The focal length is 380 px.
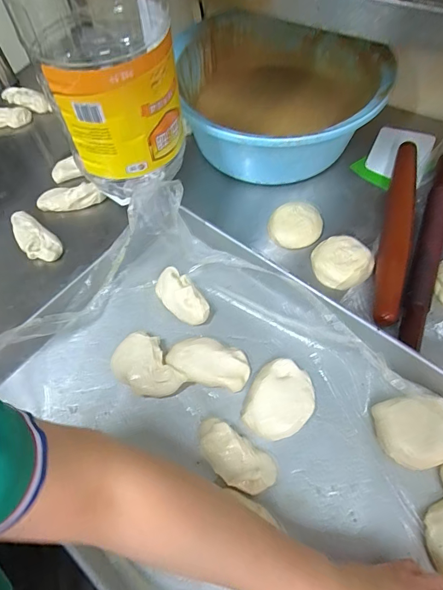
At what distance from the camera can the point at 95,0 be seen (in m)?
0.41

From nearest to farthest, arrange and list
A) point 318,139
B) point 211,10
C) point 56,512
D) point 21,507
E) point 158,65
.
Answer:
point 21,507 < point 56,512 < point 158,65 < point 318,139 < point 211,10

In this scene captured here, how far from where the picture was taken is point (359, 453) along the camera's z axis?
0.44 metres

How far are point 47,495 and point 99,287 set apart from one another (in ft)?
1.10

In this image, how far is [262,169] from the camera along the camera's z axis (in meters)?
0.61

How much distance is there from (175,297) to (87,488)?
29.2cm

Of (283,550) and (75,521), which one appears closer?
(75,521)

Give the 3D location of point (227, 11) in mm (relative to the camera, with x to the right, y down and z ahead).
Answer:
(11, -490, 653)

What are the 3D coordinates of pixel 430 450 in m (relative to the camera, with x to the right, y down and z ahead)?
(0.233, 0.173, 0.424)

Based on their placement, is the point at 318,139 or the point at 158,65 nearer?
the point at 158,65

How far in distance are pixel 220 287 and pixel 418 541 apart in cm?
37.8

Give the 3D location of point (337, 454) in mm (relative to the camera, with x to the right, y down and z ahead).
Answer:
(136, 188, 448)

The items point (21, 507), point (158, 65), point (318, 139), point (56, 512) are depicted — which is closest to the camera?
point (21, 507)

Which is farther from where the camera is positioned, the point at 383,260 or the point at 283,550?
the point at 383,260

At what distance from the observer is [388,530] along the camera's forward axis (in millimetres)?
402

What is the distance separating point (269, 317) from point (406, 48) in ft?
1.70

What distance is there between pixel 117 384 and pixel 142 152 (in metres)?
0.30

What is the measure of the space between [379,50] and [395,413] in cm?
54.7

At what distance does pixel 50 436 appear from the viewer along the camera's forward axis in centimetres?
26.2

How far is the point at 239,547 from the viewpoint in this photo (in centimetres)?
28.9

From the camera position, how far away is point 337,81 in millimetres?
689

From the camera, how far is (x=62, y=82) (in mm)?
389

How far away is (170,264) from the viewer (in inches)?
22.27
